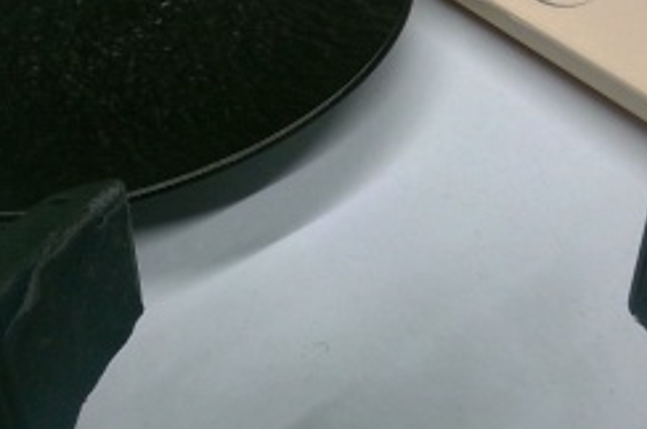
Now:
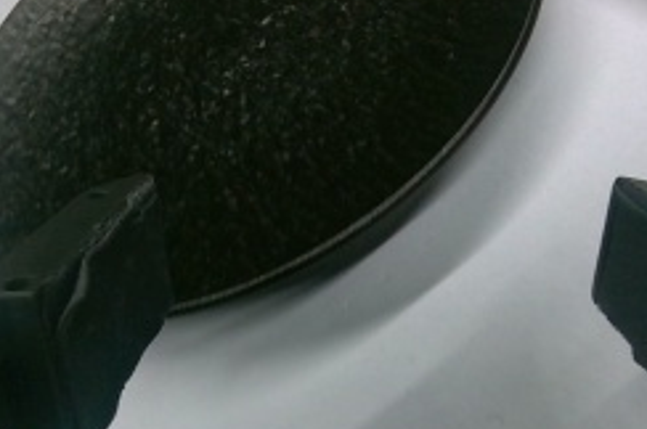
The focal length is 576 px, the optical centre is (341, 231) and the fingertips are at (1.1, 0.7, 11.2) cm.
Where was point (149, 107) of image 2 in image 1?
[32, 54]
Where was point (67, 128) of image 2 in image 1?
out of view
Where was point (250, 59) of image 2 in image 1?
[144, 31]
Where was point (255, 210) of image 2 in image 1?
[128, 149]
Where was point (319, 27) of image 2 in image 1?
[214, 18]
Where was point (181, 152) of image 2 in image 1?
[59, 96]
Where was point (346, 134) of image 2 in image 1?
[225, 100]
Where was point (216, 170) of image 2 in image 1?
[92, 115]
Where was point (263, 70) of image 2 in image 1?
[156, 42]
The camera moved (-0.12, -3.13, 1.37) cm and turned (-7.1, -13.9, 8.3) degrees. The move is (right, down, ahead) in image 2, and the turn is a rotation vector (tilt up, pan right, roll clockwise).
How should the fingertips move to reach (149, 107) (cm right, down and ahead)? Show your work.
Same point in image 1: (32, 54)
Lens distortion: small
Without the rotation = (32, 54) rotated by (7.1, 13.9, -8.3) degrees = (160, 29)
Parallax in y = 29 - 107 = -78 px
Pixels from centre = 29 - 231 = -202 px
Depth = (focal length * move down - pixels from centre * move ahead) / parallax = (576 * (-3.13) - (-202) * 1.37) / (-78) = (-1802.88 - (-276.74)) / (-78) = -1526.14 / (-78) = 19.6 cm
Right of the camera = (x - centre x) * depth / focal length = (149 - 341) * 19.6 / 576 = -6.5 cm
Down from the camera = (y - centre y) * depth / focal length = (107 - 231) * 19.6 / 576 = -4.2 cm
Offset = (right, down, depth) - fingertips = (-6.5, -4.2, 19.6) - (1.1, 0.7, 11.2) = (-7.6, -4.9, 8.4) cm
Is that point where the fingertips would close? no
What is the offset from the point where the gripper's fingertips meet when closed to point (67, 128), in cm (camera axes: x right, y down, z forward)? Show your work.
Same point in image 1: out of view, so can't triangulate
Depth: about 19.8 cm
Right of the camera = (x - centre x) * depth / focal length = (67 - 341) * 19.8 / 576 = -9.4 cm
Down from the camera = (y - centre y) * depth / focal length = (128 - 231) * 19.8 / 576 = -3.5 cm
Offset = (right, down, depth) - fingertips = (-9.4, -3.5, 19.8) - (1.1, 0.7, 11.2) = (-10.5, -4.2, 8.6) cm
Is that point where the fingertips would close? no
